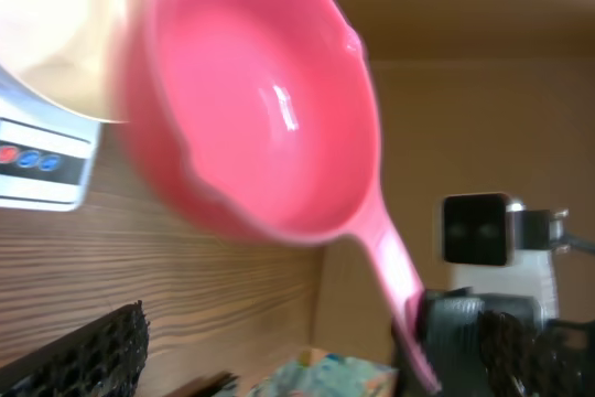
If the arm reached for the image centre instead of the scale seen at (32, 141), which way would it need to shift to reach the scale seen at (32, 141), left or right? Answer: left
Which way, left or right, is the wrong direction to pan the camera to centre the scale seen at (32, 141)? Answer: right
